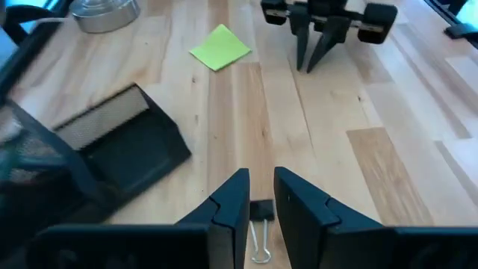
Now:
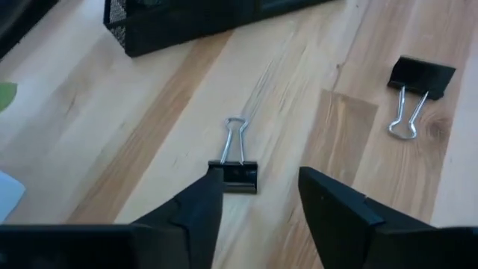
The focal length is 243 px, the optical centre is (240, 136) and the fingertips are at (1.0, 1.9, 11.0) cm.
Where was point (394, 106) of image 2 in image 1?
[251, 238]
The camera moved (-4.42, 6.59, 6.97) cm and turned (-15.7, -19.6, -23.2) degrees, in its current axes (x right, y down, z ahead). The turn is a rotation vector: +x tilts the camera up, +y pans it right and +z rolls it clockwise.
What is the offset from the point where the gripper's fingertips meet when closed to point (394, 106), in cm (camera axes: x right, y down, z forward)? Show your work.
Same point in image 1: (251, 238)
Lens distortion: small
Without the rotation = (251, 238) rotated by (15.7, 19.6, 23.2) degrees = (305, 183)
Shift in x = 305 - 394 = -89 px
Pixels from centre = 305 - 240 = 65 px
Depth = (focal length * move right - pixels from centre * move ahead) / shift = (243 * (-4.42) - 65 * 6.97) / (-89) = (-1074.06 - 453.05) / (-89) = -1527.11 / (-89) = 17.2 cm
Right of the camera ≈ 11.1 cm
Down from the camera ≈ -2.2 cm
From the fingertips = (right, down, depth) - fingertips = (11.1, -2.2, 17.2) - (1.0, 1.9, 11.0) = (10.1, -4.1, 6.2) cm
If I closed now, would that point be between the fingertips? no
